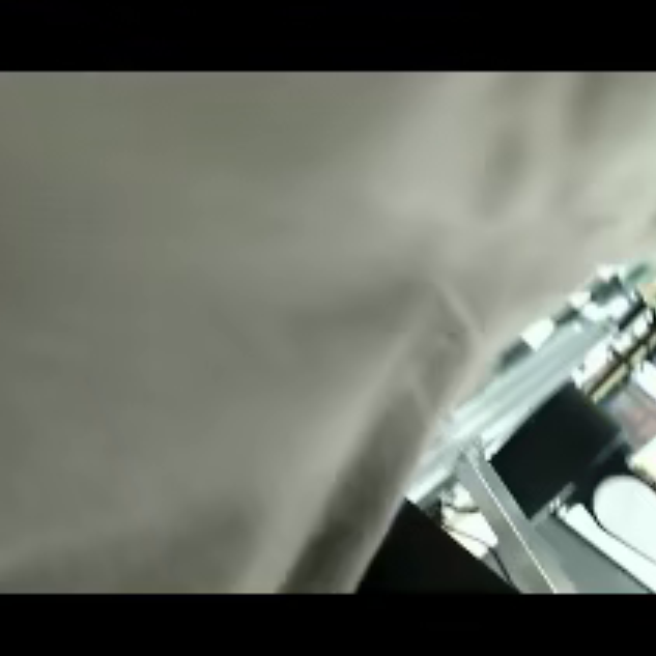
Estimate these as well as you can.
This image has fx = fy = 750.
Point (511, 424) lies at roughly 0.619 metres from the camera.
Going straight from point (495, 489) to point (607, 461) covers 0.174 metres.
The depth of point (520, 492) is 0.693 metres.
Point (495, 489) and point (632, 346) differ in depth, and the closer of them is point (495, 489).
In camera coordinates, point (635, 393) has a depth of 2.830 metres.
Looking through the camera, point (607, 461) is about 0.663 metres away.
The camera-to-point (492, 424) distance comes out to 0.594 metres.
